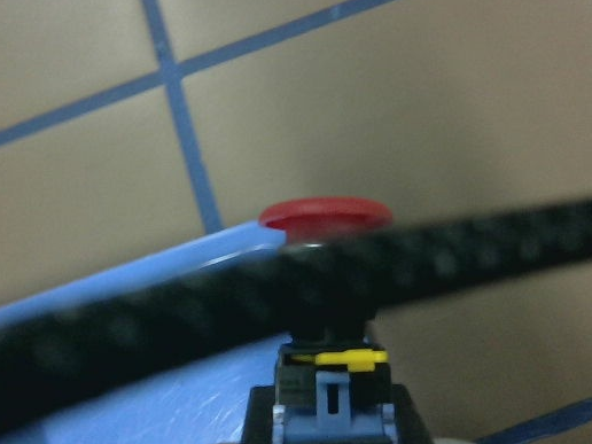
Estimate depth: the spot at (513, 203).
Somewhere near 0.273 m.

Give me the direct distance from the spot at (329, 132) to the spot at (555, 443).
Looks like 0.186 m.

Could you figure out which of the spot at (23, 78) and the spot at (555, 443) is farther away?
The spot at (23, 78) sits farther back.

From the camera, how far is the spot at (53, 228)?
Somewhere near 0.285 m.

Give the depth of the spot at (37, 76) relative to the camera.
The depth is 0.307 m.

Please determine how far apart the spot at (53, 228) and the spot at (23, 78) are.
0.094 m or so.

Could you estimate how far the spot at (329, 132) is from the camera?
It's about 0.288 m away.

